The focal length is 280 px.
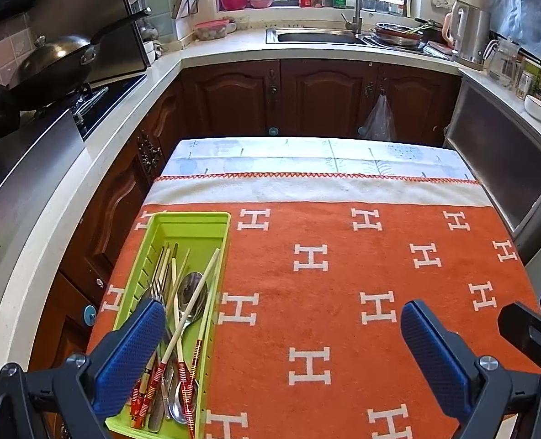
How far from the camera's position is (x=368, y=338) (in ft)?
0.966

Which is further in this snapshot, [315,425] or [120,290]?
[120,290]

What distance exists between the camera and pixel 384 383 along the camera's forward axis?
25.5cm

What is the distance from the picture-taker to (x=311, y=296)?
0.338 metres

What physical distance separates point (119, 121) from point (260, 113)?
600 millimetres

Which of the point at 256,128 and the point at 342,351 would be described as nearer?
the point at 342,351

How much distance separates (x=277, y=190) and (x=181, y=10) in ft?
2.943

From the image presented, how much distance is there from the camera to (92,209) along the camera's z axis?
0.423 m

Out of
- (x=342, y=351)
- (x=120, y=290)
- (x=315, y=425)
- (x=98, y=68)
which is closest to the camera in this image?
(x=315, y=425)

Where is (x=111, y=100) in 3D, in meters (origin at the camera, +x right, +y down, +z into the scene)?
(-0.410, -0.306, 0.594)

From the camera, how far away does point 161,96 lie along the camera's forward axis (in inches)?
28.22

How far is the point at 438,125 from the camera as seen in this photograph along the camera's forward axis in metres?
1.012

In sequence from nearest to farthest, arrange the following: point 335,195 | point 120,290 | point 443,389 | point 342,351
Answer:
point 443,389
point 342,351
point 120,290
point 335,195

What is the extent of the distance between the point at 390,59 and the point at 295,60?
0.348 metres

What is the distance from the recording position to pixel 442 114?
0.966 metres

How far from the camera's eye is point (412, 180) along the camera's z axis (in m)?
0.479

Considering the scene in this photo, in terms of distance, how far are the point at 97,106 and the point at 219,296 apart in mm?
612

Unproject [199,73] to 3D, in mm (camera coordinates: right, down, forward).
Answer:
(-254, -515, 878)

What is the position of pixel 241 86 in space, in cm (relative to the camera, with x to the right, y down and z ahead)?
(-10.4, -47.4, 92.2)

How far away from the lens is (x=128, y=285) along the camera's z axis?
0.992 ft

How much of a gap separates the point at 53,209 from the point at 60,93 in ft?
1.372

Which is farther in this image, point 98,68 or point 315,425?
point 98,68

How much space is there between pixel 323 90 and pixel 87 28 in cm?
85.7
